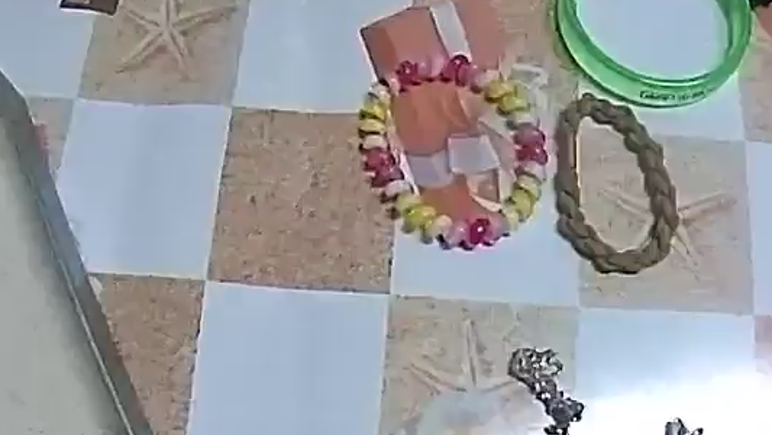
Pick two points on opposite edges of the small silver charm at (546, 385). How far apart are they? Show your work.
Physical size ≈ 3.0 cm
Edge pixels: (522, 348), (571, 423)
Size in pixels = √((571 − 522)² + (423 − 348)²) = 90 px
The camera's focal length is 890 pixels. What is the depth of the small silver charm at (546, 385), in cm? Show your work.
Distance from the camera = focal length × physical size / size in pixels = 890 × 3.0 / 90 = 29.7 cm
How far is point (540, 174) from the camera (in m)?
0.31
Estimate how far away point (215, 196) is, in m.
0.31
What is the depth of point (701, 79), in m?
0.31
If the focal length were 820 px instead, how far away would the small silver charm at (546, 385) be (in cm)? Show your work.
Distance from the camera = focal length × physical size / size in pixels = 820 × 3.0 / 90 = 27.3 cm
